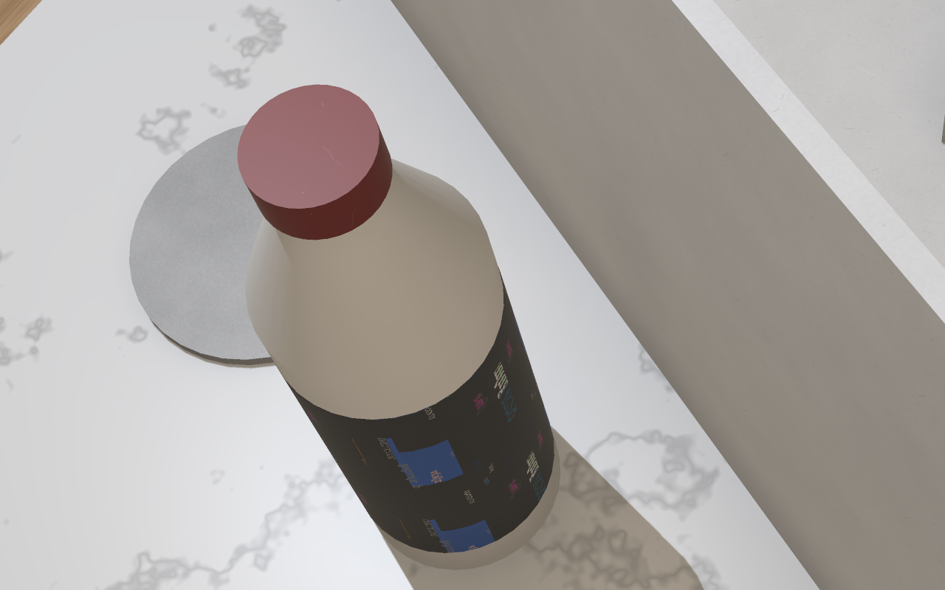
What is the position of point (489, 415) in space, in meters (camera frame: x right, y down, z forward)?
(0.004, 0.030, 0.438)

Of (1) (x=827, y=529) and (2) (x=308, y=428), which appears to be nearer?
(1) (x=827, y=529)

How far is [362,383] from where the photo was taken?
0.399 meters

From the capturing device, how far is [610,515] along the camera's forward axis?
1.676ft

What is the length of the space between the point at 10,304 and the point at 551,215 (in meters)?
0.179

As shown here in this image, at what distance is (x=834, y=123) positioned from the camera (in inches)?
21.84

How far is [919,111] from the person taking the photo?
55.2cm

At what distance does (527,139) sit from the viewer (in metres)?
0.520

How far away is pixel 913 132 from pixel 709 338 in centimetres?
14.4

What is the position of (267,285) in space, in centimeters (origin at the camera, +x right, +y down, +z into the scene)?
(-4.6, -0.2, 39.5)

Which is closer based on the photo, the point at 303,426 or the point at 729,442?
the point at 729,442

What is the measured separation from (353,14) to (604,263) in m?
0.150

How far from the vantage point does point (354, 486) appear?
0.478m

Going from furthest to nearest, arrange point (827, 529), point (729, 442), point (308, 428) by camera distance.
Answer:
point (308, 428) → point (729, 442) → point (827, 529)

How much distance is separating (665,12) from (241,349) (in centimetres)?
25.8

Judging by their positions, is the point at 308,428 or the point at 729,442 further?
the point at 308,428

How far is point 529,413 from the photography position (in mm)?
465

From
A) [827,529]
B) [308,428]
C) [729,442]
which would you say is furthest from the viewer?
[308,428]

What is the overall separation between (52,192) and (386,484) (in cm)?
20.3

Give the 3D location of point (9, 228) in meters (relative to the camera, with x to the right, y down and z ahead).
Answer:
(-0.155, -0.022, 0.593)

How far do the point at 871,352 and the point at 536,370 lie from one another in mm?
216

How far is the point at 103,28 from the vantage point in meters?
0.626

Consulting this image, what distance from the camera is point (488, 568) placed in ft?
1.672
